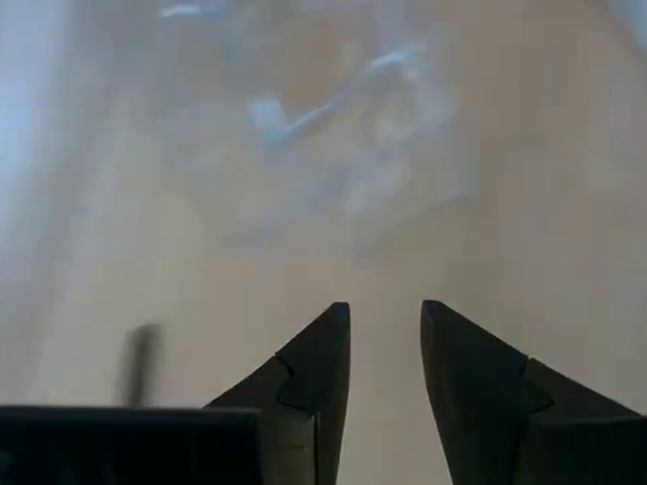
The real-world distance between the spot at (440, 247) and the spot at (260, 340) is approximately 0.08 m.
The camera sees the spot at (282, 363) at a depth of 0.07 m.
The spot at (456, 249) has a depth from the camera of 0.16 m.
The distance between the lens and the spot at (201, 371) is 0.18 m.
